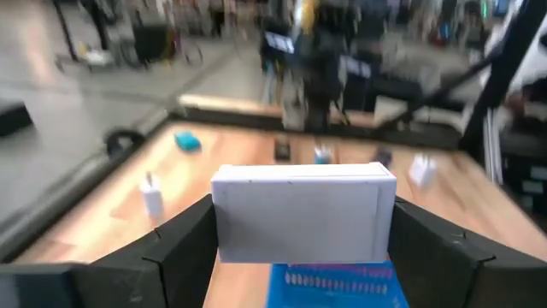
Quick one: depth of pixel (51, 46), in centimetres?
407.5 centimetres

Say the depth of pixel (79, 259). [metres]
0.342 metres

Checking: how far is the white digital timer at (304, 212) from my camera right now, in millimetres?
93 millimetres

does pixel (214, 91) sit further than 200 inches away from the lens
no

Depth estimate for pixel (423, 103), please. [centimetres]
62.6 centimetres

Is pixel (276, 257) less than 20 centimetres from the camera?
yes

